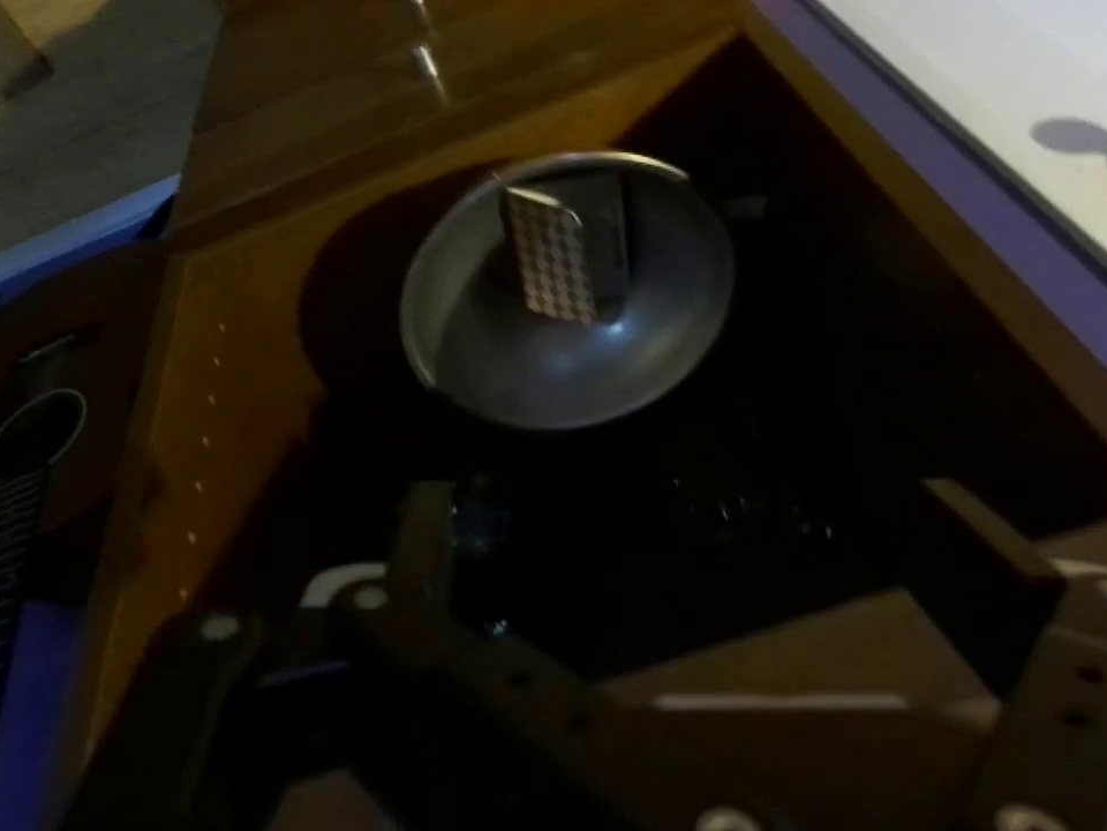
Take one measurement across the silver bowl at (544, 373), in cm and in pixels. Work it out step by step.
Actual span ≈ 19.1 cm
Edges: (403, 291), (731, 291)
Apparent span = 731 - 403 = 328 px
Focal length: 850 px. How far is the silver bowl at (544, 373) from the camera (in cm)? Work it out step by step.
Depth = focal length * actual span / apparent span = 850 * 19.1 / 328 = 49.5 cm
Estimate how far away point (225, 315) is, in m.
0.51
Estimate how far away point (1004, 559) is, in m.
0.13
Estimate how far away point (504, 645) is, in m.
0.10
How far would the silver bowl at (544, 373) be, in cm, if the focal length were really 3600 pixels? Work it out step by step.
Depth = focal length * actual span / apparent span = 3600 * 19.1 / 328 = 209.6 cm
